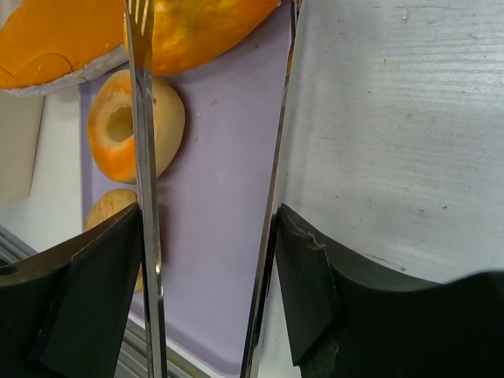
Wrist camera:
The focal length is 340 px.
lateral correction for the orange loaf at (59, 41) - left 12.5 centimetres
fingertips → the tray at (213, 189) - 11.1 centimetres
